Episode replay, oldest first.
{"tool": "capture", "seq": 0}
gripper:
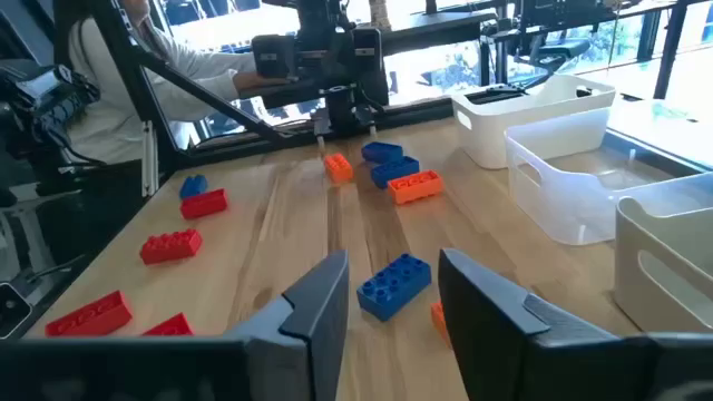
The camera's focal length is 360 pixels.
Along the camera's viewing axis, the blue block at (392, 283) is 31.2 cm out.
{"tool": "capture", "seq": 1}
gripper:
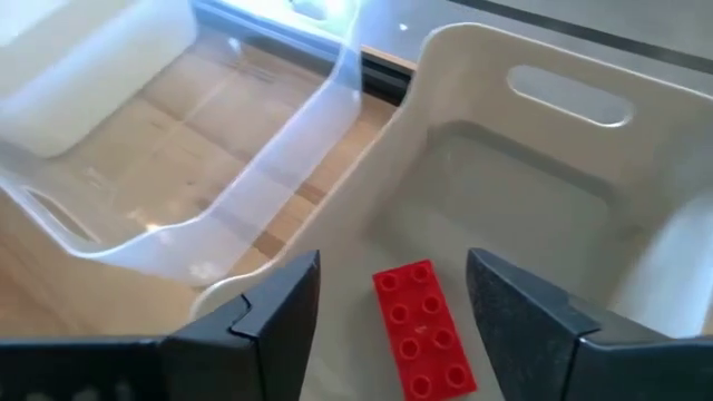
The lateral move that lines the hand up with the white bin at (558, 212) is 10.2 cm to the right.
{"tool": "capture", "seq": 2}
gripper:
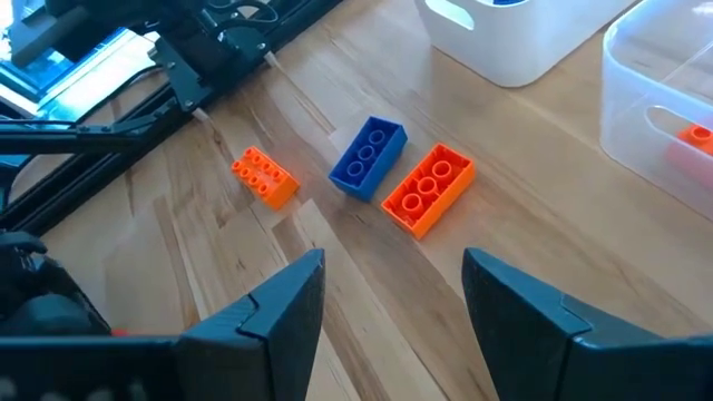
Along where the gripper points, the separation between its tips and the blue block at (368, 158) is 18.2 cm.
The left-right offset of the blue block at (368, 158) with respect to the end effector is 0.8 cm to the left.
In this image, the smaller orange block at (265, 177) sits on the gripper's left.
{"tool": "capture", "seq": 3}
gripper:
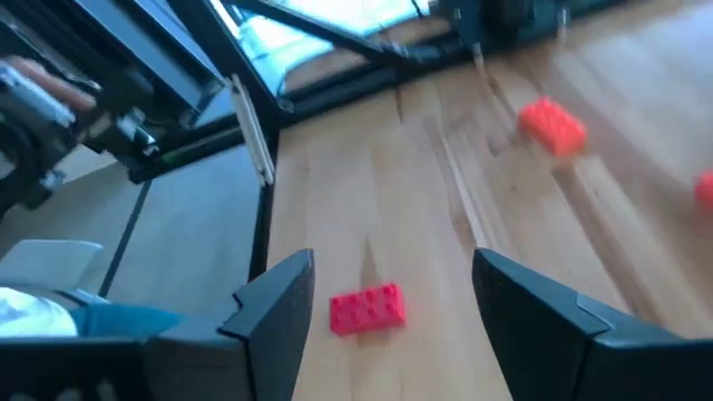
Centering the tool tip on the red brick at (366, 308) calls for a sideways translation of 0.9 cm to the left.
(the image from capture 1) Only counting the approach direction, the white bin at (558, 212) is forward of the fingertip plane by 9.7 cm.
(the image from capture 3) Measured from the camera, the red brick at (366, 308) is 30.9 cm away.
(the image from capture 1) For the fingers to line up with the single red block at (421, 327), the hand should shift 1.5 cm to the right.
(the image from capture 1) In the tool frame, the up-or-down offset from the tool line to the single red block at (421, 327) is 5.2 cm down.
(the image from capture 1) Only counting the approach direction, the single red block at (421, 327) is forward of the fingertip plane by 3.3 cm.
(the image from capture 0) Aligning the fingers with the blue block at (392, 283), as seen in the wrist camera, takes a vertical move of 12.1 cm down.
